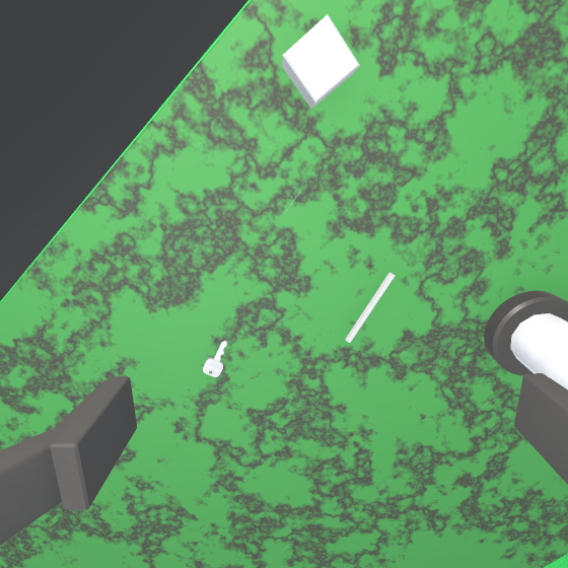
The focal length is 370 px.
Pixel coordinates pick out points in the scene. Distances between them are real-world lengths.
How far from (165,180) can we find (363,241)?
0.194 m

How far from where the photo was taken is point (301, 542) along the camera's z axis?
1.617ft

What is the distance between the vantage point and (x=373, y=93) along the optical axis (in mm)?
318

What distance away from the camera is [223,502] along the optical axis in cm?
46.8

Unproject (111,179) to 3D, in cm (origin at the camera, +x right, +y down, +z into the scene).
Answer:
(-15.7, -9.5, 33.8)

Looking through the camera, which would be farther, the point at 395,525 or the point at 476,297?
the point at 395,525

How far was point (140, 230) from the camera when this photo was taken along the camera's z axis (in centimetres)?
35.4

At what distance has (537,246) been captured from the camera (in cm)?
36.4

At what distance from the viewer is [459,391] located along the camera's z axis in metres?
0.418

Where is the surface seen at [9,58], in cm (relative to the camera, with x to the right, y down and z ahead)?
(-36.8, -30.3, 49.9)

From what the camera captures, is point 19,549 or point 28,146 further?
point 28,146

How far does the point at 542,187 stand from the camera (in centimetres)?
34.5

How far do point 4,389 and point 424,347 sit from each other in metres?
0.461

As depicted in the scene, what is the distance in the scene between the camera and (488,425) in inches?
17.09

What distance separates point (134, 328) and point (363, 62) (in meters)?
0.329

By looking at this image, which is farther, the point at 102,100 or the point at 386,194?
the point at 102,100

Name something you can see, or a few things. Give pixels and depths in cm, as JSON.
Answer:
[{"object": "key", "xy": [215, 362], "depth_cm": 39.8}, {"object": "cube", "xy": [320, 62], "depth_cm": 27.3}]

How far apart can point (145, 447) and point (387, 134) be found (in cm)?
42.7
